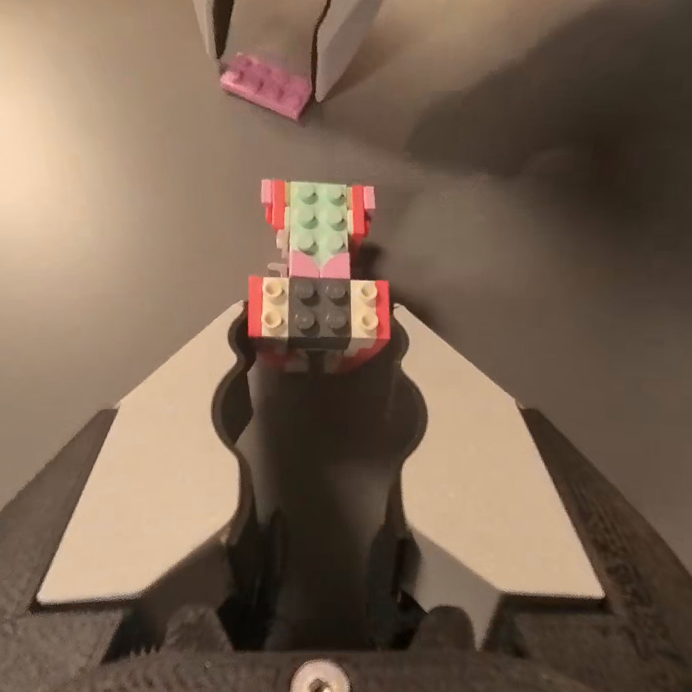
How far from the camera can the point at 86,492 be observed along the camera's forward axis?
7.4 cm

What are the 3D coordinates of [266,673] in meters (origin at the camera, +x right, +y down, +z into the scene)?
(-0.009, 0.035, 0.050)

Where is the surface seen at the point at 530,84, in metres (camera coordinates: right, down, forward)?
(0.075, -0.107, 0.209)

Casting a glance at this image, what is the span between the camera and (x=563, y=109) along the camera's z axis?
20.7 cm

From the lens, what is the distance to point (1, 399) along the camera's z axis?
0.458 feet

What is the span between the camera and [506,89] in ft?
0.68

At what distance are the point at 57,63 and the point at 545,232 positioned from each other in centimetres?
19.2

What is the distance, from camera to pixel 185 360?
0.346 feet

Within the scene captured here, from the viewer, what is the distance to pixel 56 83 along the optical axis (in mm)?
177

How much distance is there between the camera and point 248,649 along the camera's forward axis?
0.13m

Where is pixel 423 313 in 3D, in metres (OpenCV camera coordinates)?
(0.026, -0.011, 0.169)

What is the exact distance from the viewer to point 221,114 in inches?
7.20

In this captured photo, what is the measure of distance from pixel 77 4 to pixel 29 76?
38mm

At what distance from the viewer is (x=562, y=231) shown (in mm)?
187
